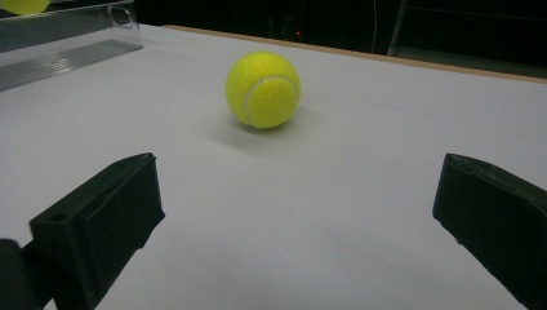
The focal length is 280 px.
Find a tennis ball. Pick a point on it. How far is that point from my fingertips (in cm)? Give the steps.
Where the fingertips would meet: at (295, 171), depth: about 11.2 cm
Tennis ball: at (262, 80), depth: about 22.0 cm
Ahead = object depth - fingertip depth = 22.0 - 11.2 = 10.8 cm
Right of the fingertips: about -1.7 cm
Down from the fingertips: about -6.4 cm
Distance = sqrt(ahead^2 + right^2 + down^2) = sqrt(10.8^2 + (-1.7)^2 + (-6.4)^2) = 12.7 cm
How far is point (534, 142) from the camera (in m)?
0.25
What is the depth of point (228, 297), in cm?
13.7
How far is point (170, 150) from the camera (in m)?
0.23
